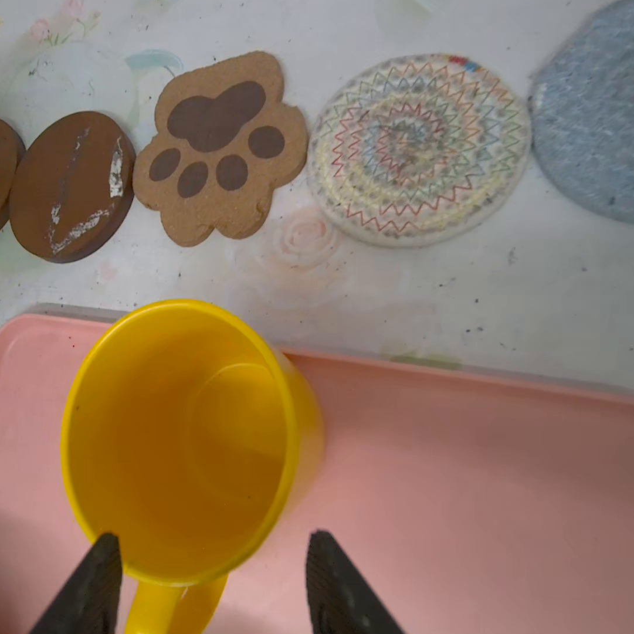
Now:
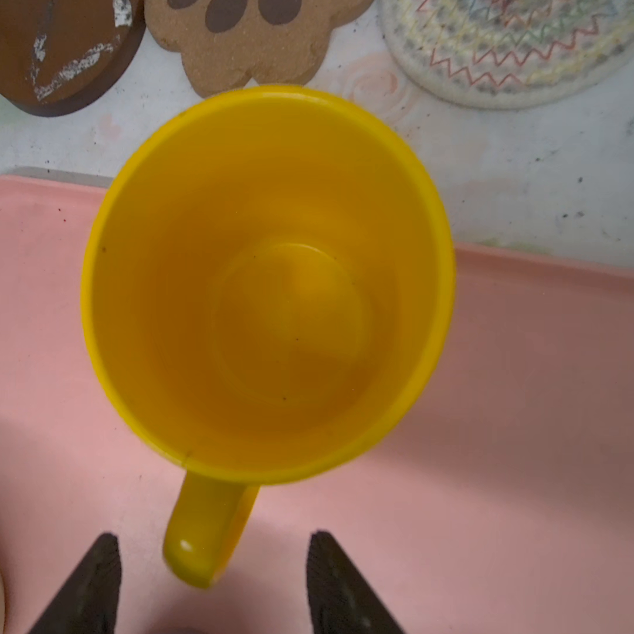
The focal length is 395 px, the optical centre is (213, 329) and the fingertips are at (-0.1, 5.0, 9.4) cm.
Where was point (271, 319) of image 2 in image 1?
[234, 427]
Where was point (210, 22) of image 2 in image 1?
[181, 190]
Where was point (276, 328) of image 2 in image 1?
[237, 436]
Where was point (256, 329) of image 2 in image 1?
[223, 436]
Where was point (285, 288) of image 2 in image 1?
[244, 401]
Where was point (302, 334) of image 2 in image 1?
[257, 440]
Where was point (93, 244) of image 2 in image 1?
[69, 405]
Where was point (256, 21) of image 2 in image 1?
[215, 188]
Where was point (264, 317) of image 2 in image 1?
[229, 425]
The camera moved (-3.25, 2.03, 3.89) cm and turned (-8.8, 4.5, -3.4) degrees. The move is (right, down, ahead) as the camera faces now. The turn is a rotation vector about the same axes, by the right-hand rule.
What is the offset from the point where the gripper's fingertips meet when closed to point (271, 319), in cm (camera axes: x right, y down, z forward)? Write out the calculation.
Same point in image 1: (234, 427)
Lens distortion: small
With the camera's turn undone = (234, 427) rotated by (8.8, -4.5, 3.4) degrees = (199, 365)
Disparity in x = 199 − 271 = -72 px
Pixels from centre = 199 − 213 = -14 px
Depth = (focal length × move right − pixels from centre × move ahead) / disparity = (395 × (-3.25) − (-14) × 3.89) / (-72) = (-1283.75 − (-54.46)) / (-72) = -1229.29 / (-72) = 17.1 cm
Right of the camera = (x − centre x) × depth / focal length = (271 − 213) × 17.1 / 395 = 2.5 cm
Down from the camera = (y − centre y) × depth / focal length = (319 − 329) × 17.1 / 395 = -0.4 cm
From the fingertips = (right, down, depth) − fingertips = (2.5, -0.4, 17.1) − (-0.1, 5.0, 9.4) = (2.6, -5.4, 7.7) cm
Between the fingers? no
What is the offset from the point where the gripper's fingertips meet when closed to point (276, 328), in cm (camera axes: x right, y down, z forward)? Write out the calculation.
Same point in image 1: (237, 436)
Lens distortion: small
With the camera's turn undone = (237, 436) rotated by (8.8, -4.5, 3.4) degrees = (201, 373)
Disparity in x = 201 − 276 = -75 px
Pixels from centre = 201 − 213 = -12 px
Depth = (focal length × move right − pixels from centre × move ahead) / disparity = (395 × (-3.25) − (-12) × 3.89) / (-75) = (-1283.75 − (-46.68)) / (-75) = -1237.07 / (-75) = 16.5 cm
Right of the camera = (x − centre x) × depth / focal length = (276 − 213) × 16.5 / 395 = 2.6 cm
Down from the camera = (y − centre y) × depth / focal length = (328 − 329) × 16.5 / 395 = 0.0 cm
From the fingertips = (right, down, depth) − fingertips = (2.6, 0.0, 16.5) − (-0.1, 5.0, 9.4) = (2.7, -5.0, 7.1) cm
Between the fingers? no
